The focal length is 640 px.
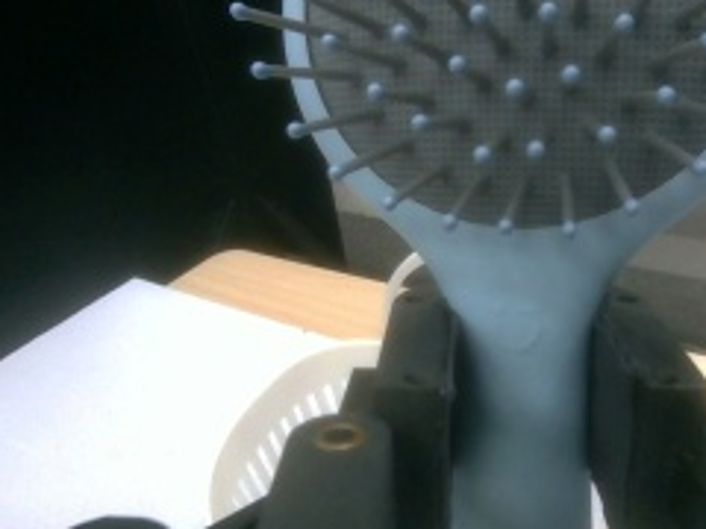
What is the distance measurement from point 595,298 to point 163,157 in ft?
4.561

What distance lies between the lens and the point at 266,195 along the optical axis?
5.338 feet

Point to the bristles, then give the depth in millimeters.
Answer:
(528, 72), 81 millimeters

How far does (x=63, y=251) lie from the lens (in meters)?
1.242

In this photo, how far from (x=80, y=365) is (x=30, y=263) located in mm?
786

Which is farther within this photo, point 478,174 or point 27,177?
point 27,177

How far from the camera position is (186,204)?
4.813ft

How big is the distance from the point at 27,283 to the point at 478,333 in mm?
1239

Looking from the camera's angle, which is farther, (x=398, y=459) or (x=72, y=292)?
(x=72, y=292)

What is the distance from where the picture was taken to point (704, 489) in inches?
2.58

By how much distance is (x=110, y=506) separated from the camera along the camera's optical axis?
0.364m

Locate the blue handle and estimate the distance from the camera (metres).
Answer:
(522, 424), 0.088 metres

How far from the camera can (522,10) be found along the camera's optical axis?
79 millimetres

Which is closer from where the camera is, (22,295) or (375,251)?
(22,295)

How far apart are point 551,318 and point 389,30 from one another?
0.044m

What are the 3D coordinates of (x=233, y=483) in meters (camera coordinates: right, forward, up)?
(-0.043, 0.241, -0.081)

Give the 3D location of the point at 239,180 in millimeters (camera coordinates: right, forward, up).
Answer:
(-255, 1565, 195)

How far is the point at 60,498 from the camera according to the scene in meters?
0.378

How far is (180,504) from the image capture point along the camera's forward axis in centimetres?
35.5
